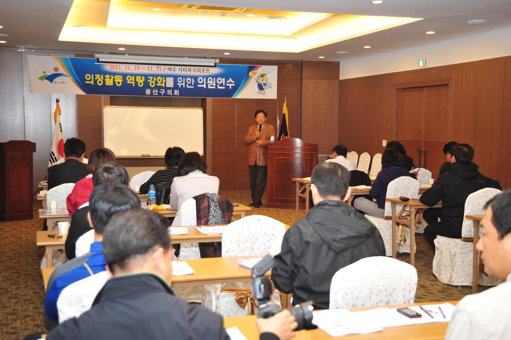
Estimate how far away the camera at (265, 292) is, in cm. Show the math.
Opposite edges: (255, 263), (315, 328)
Real size ≈ 28.9 cm
Apparent size = sqrt((315 - 255)^2 + (328 - 263)^2) = 88 px
Focal length ≈ 680 px
Distance from the camera = focal length * real size / apparent size = 680 * 28.9 / 88 = 223.3 cm
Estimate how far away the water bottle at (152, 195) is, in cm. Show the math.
Opposite edges: (151, 184), (151, 205)
Real size ≈ 18.5 cm
Apparent size = 205 - 184 = 21 px
Distance from the camera = focal length * real size / apparent size = 680 * 18.5 / 21 = 599.0 cm
